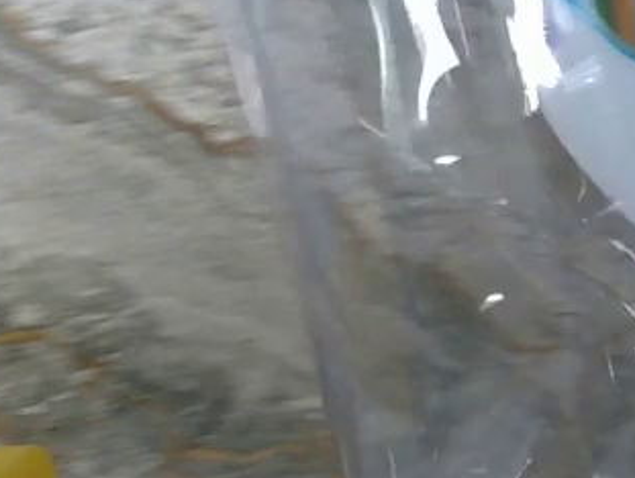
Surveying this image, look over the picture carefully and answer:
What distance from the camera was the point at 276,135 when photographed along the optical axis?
11.3 centimetres

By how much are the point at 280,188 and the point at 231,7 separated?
0.085ft

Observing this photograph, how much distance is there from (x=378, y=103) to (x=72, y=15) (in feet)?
0.137

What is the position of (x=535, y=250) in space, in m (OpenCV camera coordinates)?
(0.034, 0.002, 0.122)

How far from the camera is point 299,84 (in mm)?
111

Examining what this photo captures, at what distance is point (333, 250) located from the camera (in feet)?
0.387

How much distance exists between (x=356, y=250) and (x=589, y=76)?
0.043 meters

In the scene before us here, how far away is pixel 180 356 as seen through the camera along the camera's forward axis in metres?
0.120

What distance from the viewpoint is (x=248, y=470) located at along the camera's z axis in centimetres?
12.6

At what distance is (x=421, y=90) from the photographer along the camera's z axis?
113mm

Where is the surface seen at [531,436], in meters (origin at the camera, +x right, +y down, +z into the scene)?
(0.035, 0.032, 0.130)

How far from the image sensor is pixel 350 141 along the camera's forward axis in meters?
0.114

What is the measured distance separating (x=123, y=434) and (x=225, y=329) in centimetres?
2.1

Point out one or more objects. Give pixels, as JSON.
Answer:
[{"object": "clear bottle", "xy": [531, 190]}]

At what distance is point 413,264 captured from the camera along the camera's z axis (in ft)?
0.394
